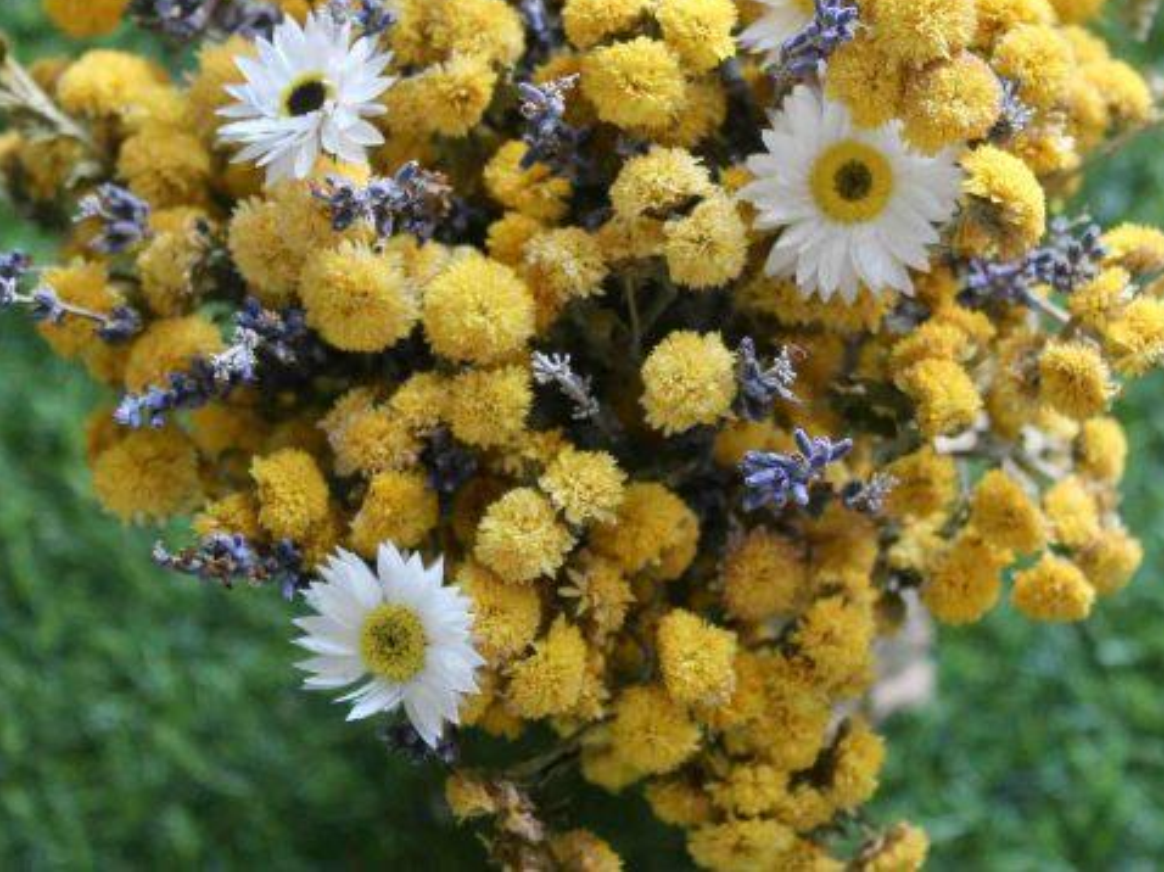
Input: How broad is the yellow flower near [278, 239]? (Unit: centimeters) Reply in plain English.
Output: The width of the yellow flower near [278, 239] is 1.6 centimeters.
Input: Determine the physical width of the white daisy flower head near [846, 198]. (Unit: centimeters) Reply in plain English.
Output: To grasp the white daisy flower head near [846, 198], the gripper must open about 3.7 centimeters.
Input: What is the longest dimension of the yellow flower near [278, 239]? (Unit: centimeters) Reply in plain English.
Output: End to end, the yellow flower near [278, 239] spans about 2.3 centimeters.
